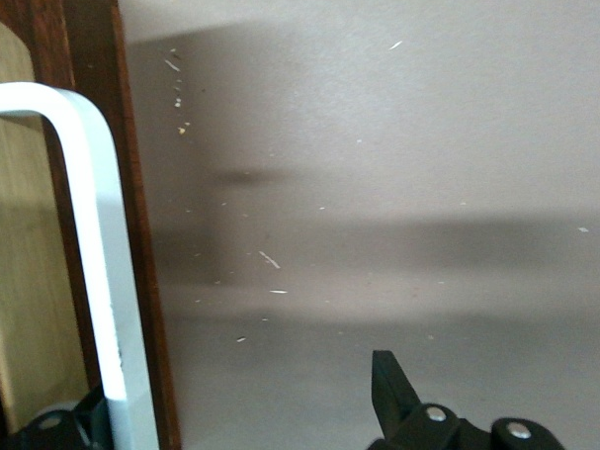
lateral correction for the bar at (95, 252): left
